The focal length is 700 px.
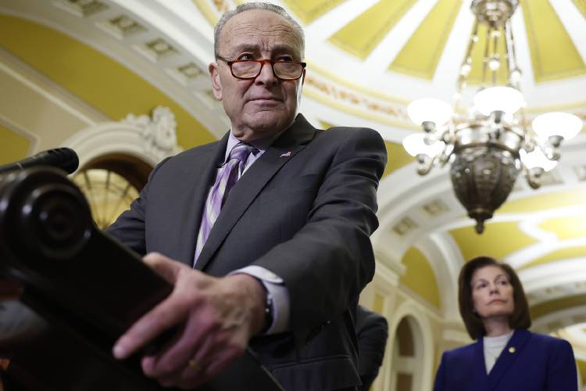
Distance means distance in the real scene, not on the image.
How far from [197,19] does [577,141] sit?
4518mm

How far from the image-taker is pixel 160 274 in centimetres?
70

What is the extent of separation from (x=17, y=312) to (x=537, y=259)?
40.2ft

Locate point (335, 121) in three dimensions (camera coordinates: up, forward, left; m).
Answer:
(0.83, 7.80, -0.48)

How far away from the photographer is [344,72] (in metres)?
7.86

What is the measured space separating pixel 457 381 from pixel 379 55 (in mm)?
5212

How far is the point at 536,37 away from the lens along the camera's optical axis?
756 cm

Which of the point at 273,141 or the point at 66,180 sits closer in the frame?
the point at 66,180

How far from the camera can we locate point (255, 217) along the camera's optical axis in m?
1.30

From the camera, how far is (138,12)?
17.7ft

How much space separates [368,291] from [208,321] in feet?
27.4

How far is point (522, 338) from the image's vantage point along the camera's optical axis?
3.24 meters

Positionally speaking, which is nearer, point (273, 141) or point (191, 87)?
point (273, 141)

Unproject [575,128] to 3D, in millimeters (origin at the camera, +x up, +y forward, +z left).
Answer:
(539, 5605, -2277)

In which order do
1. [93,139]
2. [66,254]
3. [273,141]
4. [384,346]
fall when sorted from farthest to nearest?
[93,139] > [384,346] > [273,141] > [66,254]

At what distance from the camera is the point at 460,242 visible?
11281 millimetres

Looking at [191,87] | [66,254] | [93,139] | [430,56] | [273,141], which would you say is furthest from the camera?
[430,56]

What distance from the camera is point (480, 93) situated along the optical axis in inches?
205

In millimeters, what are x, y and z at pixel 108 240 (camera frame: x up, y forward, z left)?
(-42, 655, 173)

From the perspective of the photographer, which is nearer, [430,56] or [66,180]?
[66,180]

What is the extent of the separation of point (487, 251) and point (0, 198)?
11606 mm

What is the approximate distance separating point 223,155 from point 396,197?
7026 millimetres

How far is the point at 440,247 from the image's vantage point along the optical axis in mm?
11156
